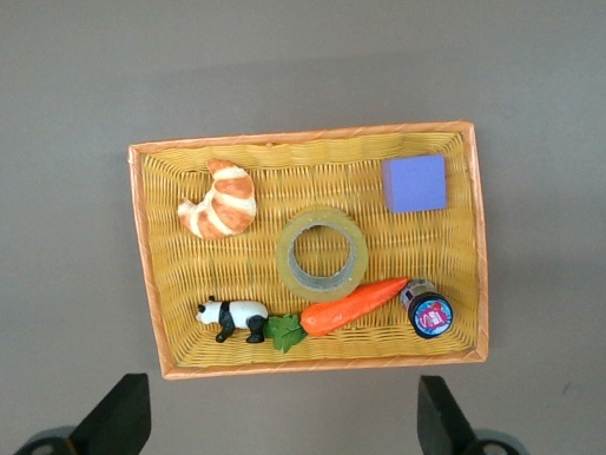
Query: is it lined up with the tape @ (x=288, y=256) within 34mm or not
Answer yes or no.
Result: Yes
